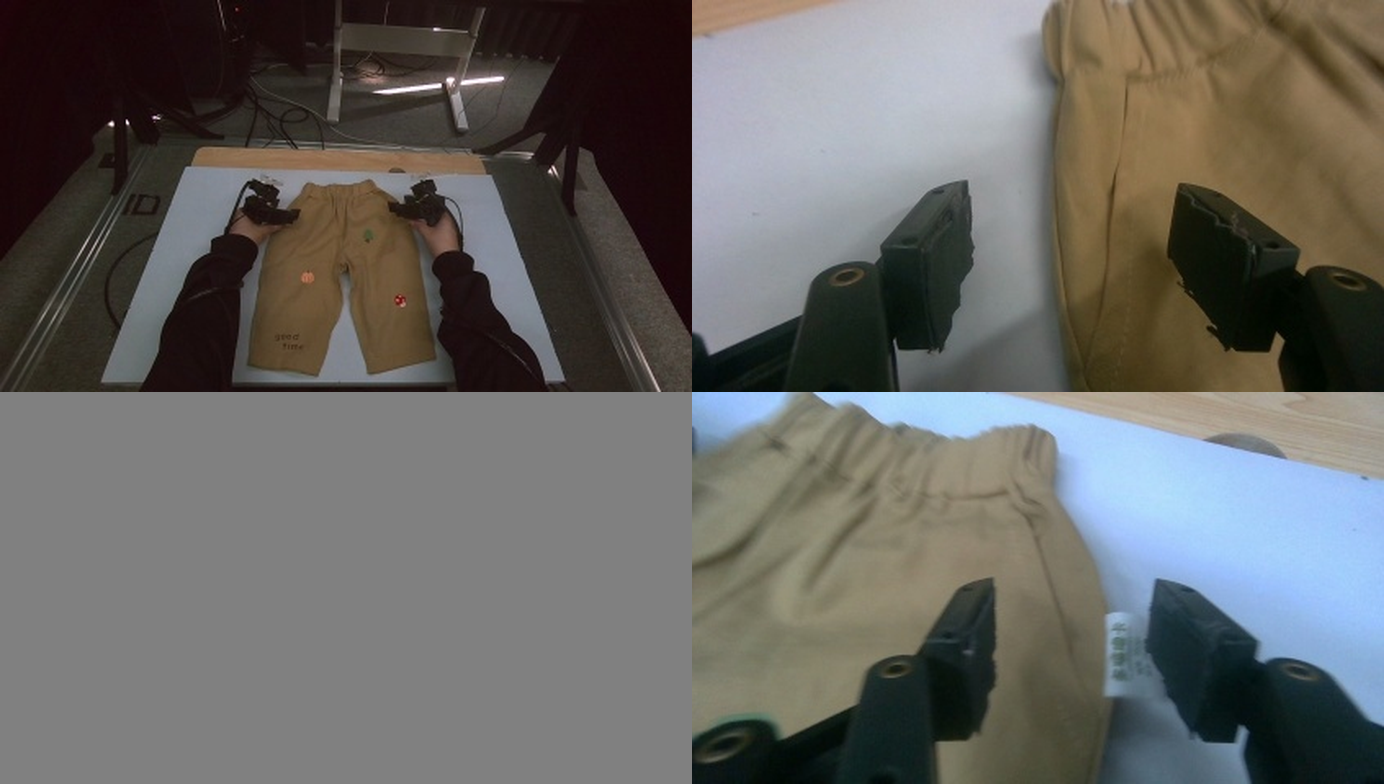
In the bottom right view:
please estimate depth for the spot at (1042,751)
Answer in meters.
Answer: 0.091 meters.
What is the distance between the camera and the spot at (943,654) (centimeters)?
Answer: 6.6 centimeters.
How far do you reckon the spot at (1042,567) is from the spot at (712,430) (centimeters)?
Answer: 27.6 centimeters.
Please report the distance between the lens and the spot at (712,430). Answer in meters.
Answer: 0.245 meters.
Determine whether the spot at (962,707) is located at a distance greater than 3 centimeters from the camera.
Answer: Yes.
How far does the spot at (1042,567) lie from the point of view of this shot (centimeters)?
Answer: 12.3 centimeters.
